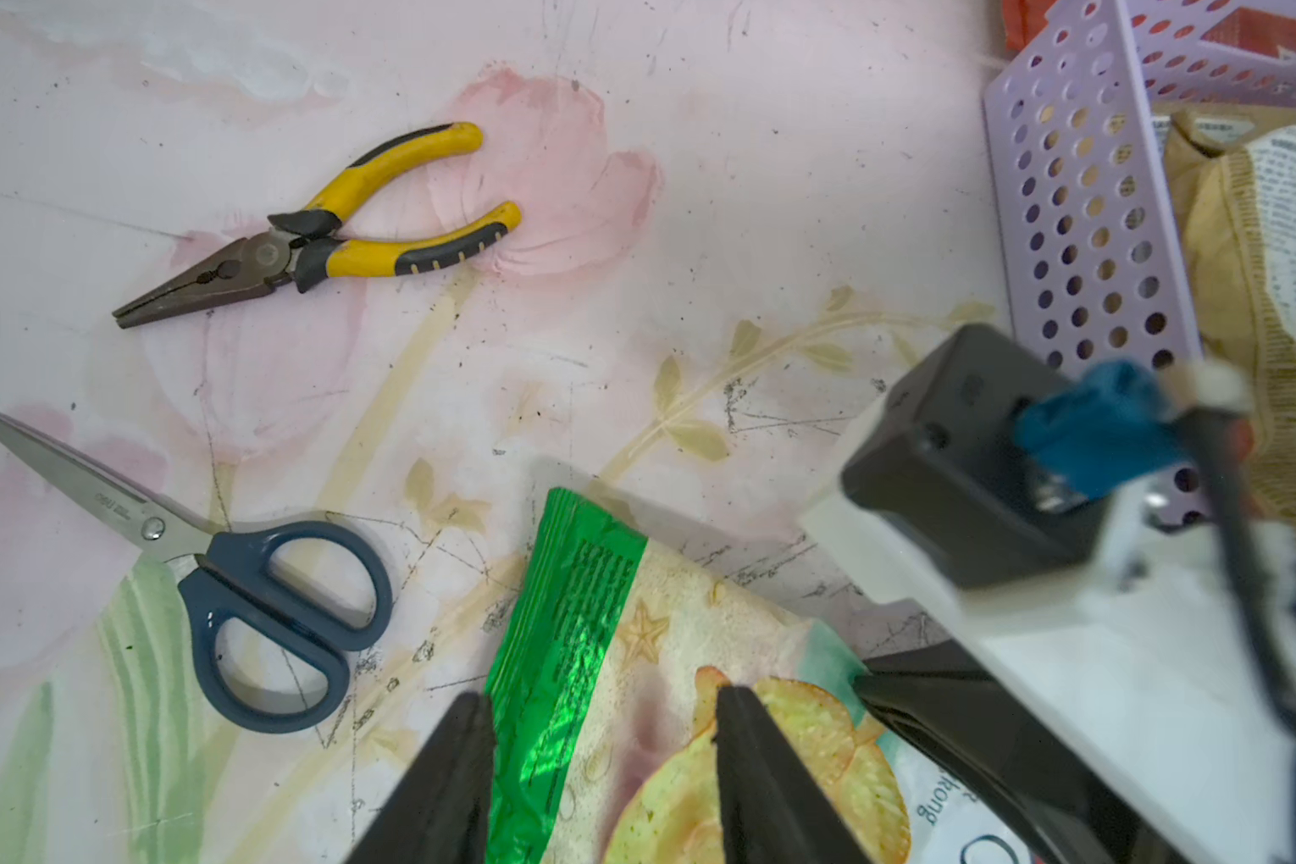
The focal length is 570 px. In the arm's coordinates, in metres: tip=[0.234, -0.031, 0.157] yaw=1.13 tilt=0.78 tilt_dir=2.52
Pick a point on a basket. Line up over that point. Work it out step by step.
Basket: at (1086, 170)
Where the gripper would land: (550, 644)
Gap right in the picture ≈ 0.236 m
Gap up in the picture ≈ 0.187 m
Picture right, in the arm's axes = (cos(yaw), sin(yaw)) = (cos(1.13), sin(1.13)) = (0.427, 0.904)
Picture up, in the arm's axes = (-sin(yaw), cos(yaw)) = (-0.904, 0.427)
Move = gap right · picture right + gap up · picture up = 0.236 · (0.427, 0.904) + 0.187 · (-0.904, 0.427) = (-0.068, 0.293) m
New position = tip + move = (0.234, -0.031) + (-0.068, 0.293) = (0.166, 0.262) m
Length of the move = √((-0.068)² + 0.293²) = 0.301 m
Lined up to begin with (within 0.02 m)? 0.301 ≥ 0.02, so no
